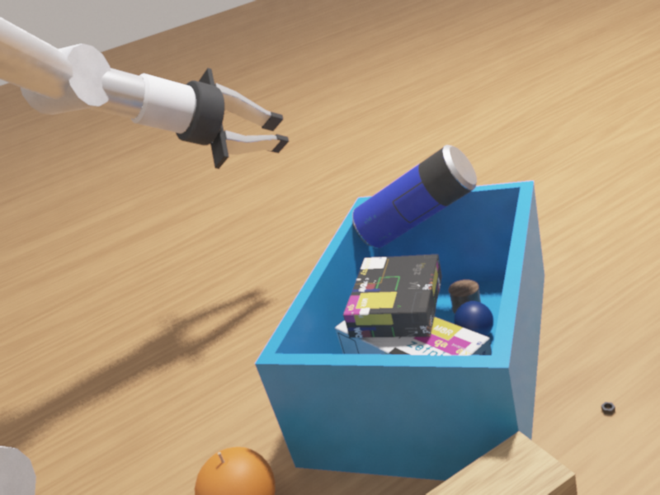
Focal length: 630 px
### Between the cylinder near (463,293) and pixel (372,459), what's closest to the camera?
Pixel (372,459)

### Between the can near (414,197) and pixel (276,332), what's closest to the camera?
Pixel (276,332)

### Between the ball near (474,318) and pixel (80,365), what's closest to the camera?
The ball near (474,318)

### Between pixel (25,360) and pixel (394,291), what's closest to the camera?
Pixel (394,291)

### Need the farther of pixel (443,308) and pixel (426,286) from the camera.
Pixel (443,308)

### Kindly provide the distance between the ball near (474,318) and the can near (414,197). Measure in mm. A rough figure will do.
135 mm

